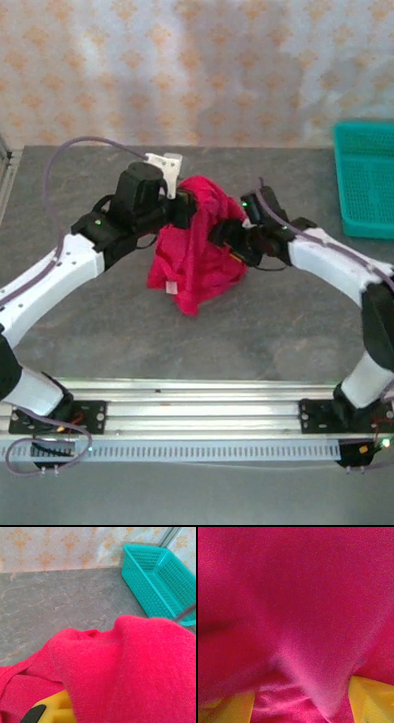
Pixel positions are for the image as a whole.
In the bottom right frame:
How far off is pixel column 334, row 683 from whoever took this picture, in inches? ~3.4 inches
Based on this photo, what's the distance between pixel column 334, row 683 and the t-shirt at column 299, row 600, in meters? ~0.049 meters
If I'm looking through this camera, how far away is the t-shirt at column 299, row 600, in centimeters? ~7.4 centimeters
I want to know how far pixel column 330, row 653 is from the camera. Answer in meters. ~0.080 meters
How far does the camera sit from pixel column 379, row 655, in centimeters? ~9.1 centimeters
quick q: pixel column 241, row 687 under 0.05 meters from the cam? no
